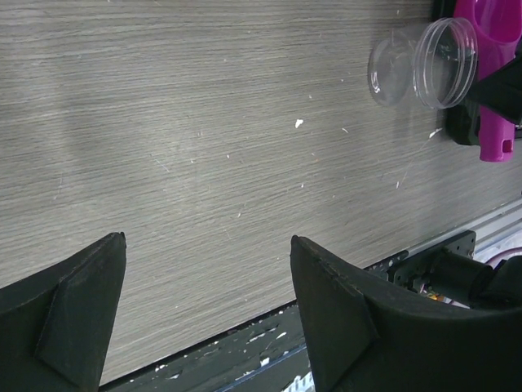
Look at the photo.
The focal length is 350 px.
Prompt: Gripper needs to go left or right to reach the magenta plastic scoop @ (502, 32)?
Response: Right for the magenta plastic scoop @ (502, 32).

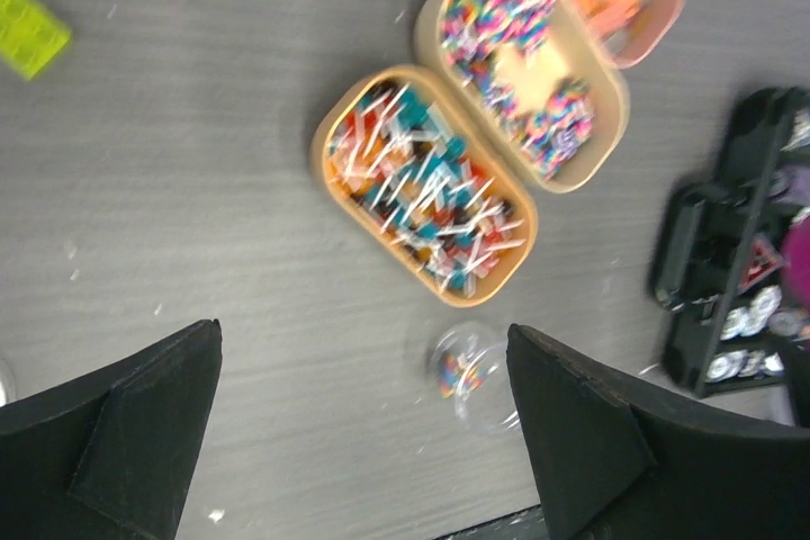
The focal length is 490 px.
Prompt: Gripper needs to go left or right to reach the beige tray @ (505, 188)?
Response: Right for the beige tray @ (505, 188).

